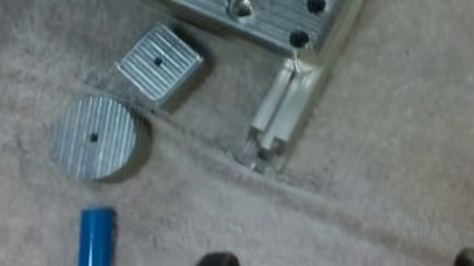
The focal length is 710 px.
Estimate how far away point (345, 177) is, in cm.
41.6
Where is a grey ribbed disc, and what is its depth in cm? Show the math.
Position in the image: (103, 140)
Endpoints: (55, 138), (149, 138)
Span in pixels = 149 − 55 = 94 px
Physical span ≈ 5.3 cm
Depth = focal length × physical span / span in pixels = 710 × 5.3 / 94 = 40.0 cm
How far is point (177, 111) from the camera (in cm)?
43.5
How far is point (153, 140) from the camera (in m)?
0.433
